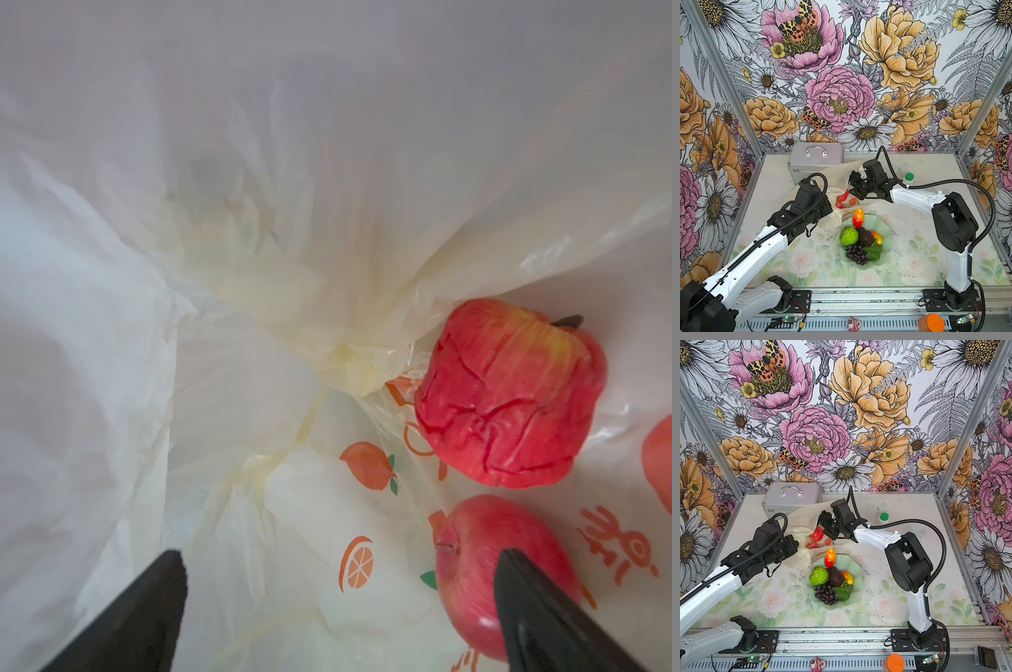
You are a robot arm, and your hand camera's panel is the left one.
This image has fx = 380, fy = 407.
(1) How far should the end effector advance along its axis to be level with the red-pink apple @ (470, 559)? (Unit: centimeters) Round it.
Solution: 5 cm.
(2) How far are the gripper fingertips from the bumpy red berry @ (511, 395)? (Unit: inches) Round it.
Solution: 3 in.
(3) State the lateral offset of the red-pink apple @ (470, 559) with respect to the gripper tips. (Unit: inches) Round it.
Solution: Right: 2 in.
